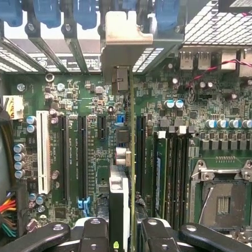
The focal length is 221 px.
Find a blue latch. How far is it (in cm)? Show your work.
Location: (48, 10)
Edges: (35, 13), (60, 13)
Size in pixels = 60 - 35 = 25 px
Real size ≈ 1.2 cm
Depth = focal length * real size / size in pixels = 221 * 1.2 / 25 = 10.6 cm
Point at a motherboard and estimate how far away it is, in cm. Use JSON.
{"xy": [93, 111], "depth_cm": 23.5}
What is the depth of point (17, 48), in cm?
14.7
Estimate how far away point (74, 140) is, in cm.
23.7
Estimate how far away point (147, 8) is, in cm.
11.9
